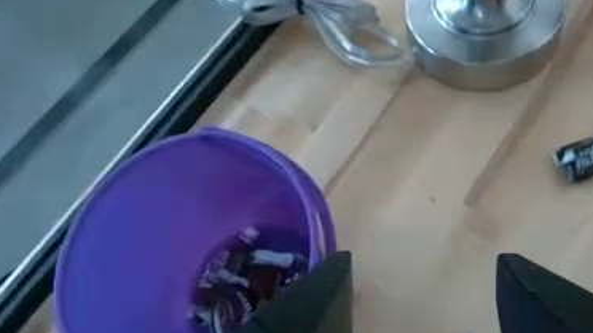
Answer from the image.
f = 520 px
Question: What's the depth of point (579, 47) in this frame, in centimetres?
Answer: 38.3

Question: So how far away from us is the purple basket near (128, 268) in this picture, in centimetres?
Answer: 33.9

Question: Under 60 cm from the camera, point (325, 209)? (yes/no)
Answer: yes

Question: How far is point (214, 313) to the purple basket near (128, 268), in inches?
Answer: 2.5

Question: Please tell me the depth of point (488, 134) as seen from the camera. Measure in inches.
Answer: 14.8

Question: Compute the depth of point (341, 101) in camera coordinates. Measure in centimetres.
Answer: 42.9

